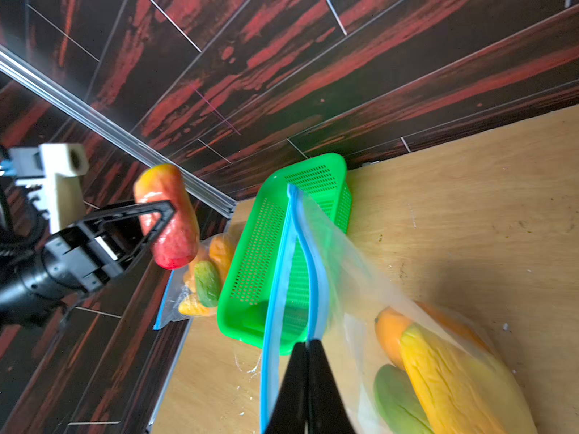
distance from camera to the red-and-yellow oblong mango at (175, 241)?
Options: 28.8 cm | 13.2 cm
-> 28.8 cm
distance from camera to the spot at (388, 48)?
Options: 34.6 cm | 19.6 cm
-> 34.6 cm
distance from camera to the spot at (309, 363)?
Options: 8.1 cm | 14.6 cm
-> 8.1 cm
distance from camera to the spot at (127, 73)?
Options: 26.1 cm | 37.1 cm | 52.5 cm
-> 52.5 cm
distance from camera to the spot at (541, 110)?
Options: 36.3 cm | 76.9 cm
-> 36.3 cm
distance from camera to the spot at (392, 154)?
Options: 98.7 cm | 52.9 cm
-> 52.9 cm
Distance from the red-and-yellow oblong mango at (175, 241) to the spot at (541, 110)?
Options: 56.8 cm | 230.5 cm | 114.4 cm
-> 56.8 cm
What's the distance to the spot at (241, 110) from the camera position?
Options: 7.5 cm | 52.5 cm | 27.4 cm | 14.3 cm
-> 52.5 cm
